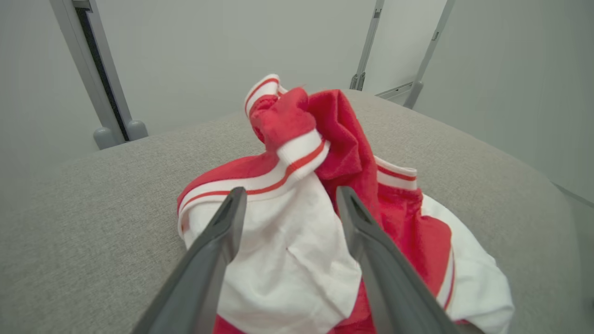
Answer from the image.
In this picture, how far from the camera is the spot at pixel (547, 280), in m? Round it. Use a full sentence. From where the picture was taken, the spot at pixel (547, 280) is about 0.20 m away.
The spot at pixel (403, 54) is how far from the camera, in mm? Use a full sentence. The camera sees the spot at pixel (403, 54) at a depth of 1316 mm.
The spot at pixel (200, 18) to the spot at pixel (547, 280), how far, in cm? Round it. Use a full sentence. Going straight from the spot at pixel (200, 18) to the spot at pixel (547, 280) covers 76 cm.
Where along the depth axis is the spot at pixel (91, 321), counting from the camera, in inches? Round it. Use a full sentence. The z-distance from the camera to the spot at pixel (91, 321) is 5 in.
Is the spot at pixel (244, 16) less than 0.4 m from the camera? no
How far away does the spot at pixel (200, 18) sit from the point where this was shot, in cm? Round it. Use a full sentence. From the lens, the spot at pixel (200, 18) is about 54 cm away.
